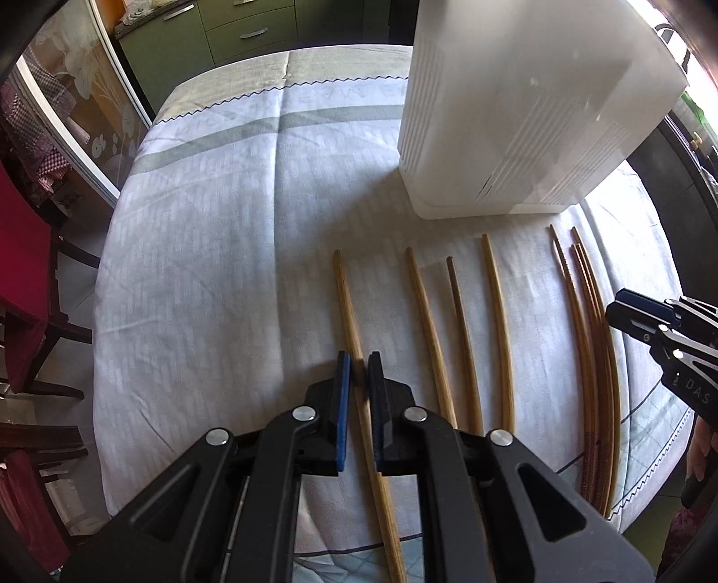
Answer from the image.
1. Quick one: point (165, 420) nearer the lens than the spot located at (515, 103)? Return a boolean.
False
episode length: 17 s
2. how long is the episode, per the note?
The episode is 17 s long.
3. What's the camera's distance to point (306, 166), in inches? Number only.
6
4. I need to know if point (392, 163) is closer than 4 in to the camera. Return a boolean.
False
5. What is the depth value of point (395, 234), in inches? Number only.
6
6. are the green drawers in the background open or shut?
The green drawers are shut.
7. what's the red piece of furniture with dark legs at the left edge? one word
Chair
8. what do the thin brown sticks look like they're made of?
They look like they're made of wood or bamboo.
